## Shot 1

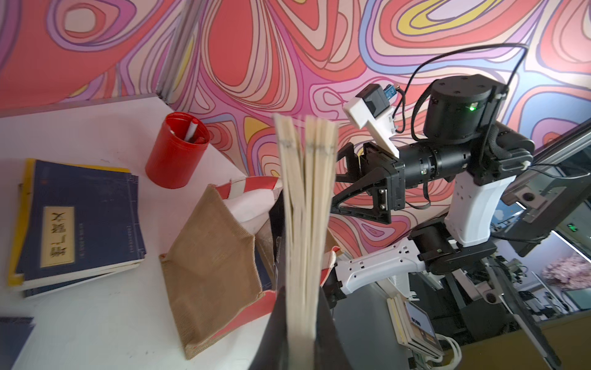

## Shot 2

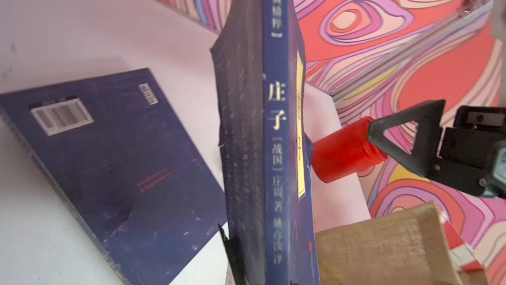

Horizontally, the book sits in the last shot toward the left.
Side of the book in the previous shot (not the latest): left.
